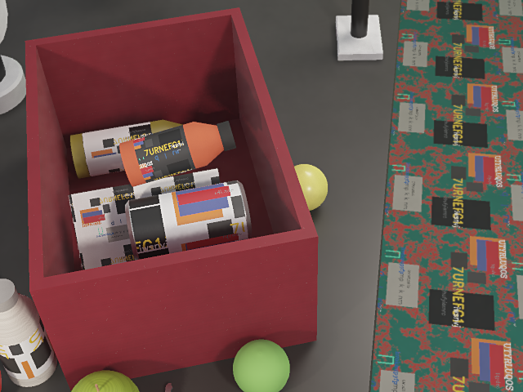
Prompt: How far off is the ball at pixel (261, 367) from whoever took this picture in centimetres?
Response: 78

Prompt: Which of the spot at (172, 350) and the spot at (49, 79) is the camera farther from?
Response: spot at (49, 79)

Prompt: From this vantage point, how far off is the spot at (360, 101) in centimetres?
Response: 113

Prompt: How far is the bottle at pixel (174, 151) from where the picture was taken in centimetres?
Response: 84

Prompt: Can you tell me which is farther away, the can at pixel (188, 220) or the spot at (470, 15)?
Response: spot at (470, 15)

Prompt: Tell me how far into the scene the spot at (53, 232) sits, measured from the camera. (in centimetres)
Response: 83

